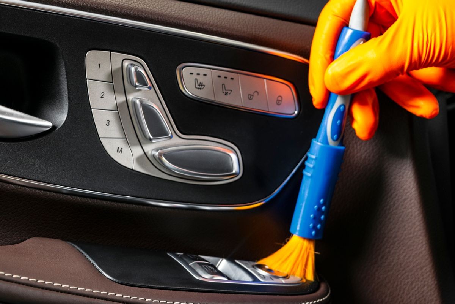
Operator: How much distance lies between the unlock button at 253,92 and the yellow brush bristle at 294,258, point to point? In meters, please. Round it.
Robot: 0.12 meters
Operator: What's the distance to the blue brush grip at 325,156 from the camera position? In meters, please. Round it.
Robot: 0.41 meters
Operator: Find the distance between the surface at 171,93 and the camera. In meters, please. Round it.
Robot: 0.43 meters
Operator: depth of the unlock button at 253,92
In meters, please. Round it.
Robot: 0.44 meters
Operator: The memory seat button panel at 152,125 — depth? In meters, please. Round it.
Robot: 0.43 meters
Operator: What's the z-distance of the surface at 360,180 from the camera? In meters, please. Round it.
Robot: 0.45 meters
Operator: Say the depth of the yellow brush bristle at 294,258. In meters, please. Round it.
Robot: 0.43 meters
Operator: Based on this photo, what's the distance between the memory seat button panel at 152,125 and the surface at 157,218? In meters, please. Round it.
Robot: 0.07 meters
